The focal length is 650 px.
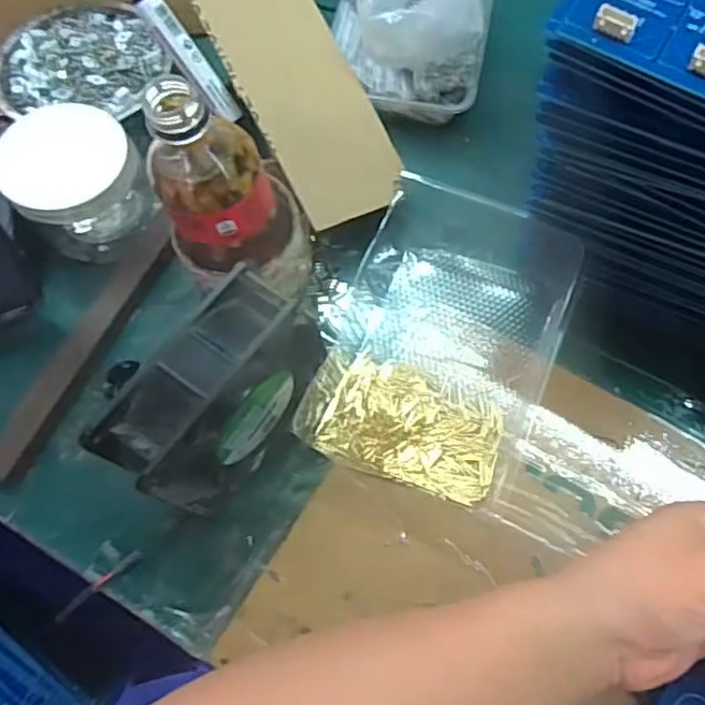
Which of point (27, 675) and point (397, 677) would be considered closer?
point (397, 677)

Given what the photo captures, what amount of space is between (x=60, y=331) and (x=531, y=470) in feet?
1.09

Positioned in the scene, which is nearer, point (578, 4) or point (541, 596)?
point (578, 4)

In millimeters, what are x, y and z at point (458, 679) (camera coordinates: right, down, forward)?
(54, 158, 310)

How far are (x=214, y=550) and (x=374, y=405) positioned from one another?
12.9cm

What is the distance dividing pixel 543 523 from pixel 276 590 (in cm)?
16.4

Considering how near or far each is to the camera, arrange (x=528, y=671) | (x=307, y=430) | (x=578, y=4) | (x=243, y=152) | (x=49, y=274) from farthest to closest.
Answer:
(x=49, y=274)
(x=307, y=430)
(x=243, y=152)
(x=528, y=671)
(x=578, y=4)

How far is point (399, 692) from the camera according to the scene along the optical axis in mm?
313

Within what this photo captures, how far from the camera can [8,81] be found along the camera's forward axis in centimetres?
50.8

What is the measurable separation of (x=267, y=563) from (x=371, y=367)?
0.448 feet

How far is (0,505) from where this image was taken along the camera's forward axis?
43.3cm

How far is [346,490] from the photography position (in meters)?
0.40

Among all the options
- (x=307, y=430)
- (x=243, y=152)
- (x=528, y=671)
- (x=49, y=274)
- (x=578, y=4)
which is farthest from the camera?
(x=49, y=274)

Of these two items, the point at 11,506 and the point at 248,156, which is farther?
the point at 11,506

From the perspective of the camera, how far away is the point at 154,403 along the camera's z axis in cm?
32.3

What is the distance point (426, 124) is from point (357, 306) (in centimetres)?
16.5

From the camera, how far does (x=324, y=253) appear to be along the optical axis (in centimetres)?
47.4

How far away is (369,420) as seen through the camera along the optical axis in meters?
0.41

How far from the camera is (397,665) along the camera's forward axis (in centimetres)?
31.5

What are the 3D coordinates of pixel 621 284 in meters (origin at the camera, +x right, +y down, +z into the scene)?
(0.172, -0.043, 0.387)

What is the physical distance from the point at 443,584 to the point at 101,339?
0.28 metres

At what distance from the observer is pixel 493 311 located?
1.432 feet

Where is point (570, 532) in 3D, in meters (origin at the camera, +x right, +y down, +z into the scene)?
(0.136, 0.111, 0.384)
